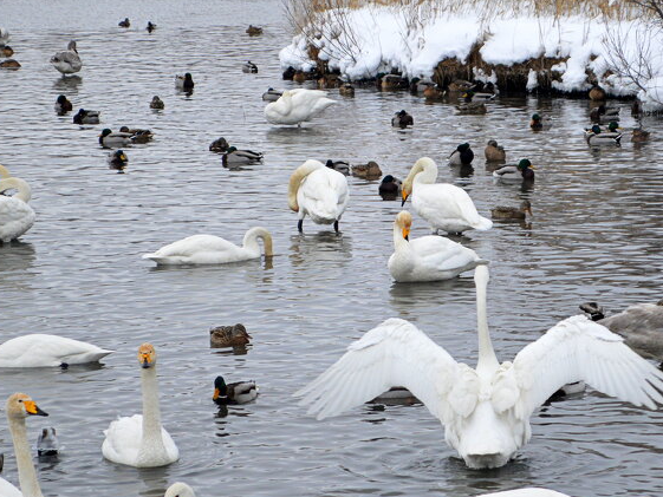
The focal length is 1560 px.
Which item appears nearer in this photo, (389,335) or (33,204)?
(389,335)

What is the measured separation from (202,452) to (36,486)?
4.65 ft

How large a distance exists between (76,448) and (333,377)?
168 centimetres

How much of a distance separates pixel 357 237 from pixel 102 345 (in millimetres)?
4371

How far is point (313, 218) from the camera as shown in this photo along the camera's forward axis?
15836 mm

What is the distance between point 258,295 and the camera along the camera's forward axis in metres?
13.6

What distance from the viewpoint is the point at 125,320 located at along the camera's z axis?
12.8 m

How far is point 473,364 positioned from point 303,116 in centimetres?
1143

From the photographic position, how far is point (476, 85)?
25615 millimetres

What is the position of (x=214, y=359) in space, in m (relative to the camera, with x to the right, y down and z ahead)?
(-0.87, 0.83, 11.72)

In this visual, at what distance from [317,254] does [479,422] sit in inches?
241

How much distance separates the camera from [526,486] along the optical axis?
29.7 ft

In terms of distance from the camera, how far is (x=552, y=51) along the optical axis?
2509 cm

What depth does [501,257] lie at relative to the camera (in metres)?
14.7

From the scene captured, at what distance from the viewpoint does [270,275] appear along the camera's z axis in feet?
47.1

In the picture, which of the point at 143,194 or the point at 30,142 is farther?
the point at 30,142

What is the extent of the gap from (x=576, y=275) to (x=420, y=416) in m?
3.69

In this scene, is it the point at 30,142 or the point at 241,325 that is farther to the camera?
the point at 30,142

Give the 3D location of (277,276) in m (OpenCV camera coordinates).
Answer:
(-0.49, 0.26, 14.30)

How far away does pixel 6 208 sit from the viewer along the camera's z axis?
15564 mm

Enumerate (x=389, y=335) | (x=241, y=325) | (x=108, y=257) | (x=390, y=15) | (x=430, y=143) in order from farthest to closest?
1. (x=390, y=15)
2. (x=430, y=143)
3. (x=108, y=257)
4. (x=241, y=325)
5. (x=389, y=335)

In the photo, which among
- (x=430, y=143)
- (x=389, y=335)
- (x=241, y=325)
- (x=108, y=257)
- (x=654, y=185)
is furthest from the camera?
(x=430, y=143)

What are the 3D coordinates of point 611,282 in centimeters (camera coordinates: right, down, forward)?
(241, 30, 1330)
